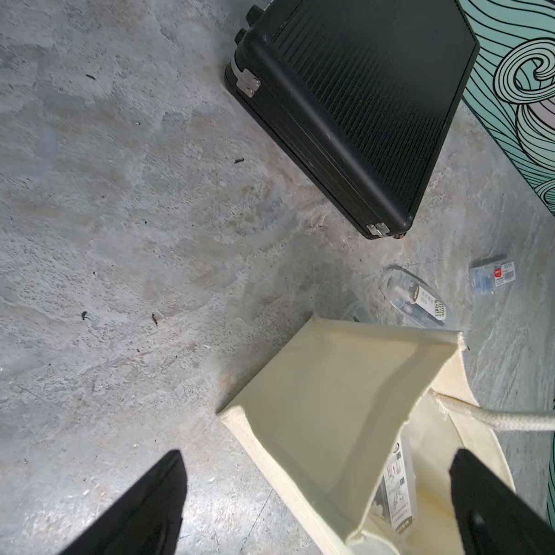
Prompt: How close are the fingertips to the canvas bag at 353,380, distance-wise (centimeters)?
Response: Approximately 11.6 centimeters.

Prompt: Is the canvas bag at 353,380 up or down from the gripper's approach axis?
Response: Down.

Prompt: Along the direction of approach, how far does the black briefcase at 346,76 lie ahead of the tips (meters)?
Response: 0.257 meters.

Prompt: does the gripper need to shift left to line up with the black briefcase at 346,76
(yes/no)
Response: No

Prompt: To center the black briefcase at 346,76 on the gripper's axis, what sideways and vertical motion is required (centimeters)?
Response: Right 2.5 centimeters and up 11.7 centimeters.

